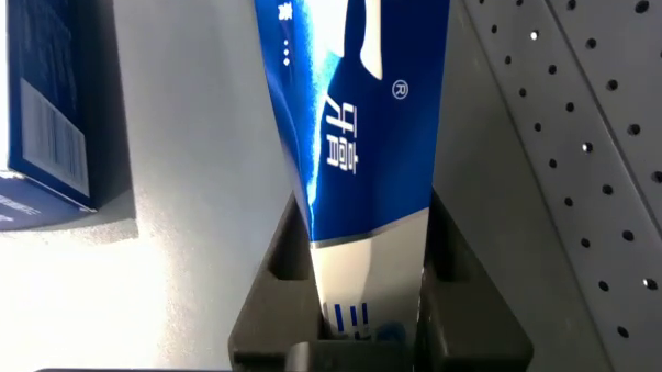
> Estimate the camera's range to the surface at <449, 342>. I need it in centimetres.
6.9 centimetres
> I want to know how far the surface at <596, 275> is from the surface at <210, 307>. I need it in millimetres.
206 millimetres
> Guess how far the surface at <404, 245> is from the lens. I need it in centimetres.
7.8 centimetres
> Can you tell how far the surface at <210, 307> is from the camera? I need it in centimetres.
16.3 centimetres
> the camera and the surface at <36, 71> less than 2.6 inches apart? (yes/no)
no
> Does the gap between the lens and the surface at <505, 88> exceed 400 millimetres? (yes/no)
no
